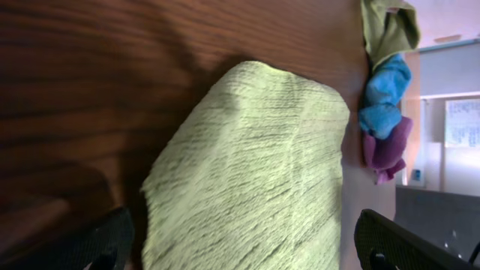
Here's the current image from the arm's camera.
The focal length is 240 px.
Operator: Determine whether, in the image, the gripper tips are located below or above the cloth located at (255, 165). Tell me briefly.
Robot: In the image, the gripper tips are below the cloth located at (255, 165).
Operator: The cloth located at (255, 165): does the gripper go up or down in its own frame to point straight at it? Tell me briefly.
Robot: Move down.
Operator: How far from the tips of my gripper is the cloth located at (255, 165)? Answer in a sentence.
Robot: From the fingertips, the distance to the cloth located at (255, 165) comes to 3.2 in.
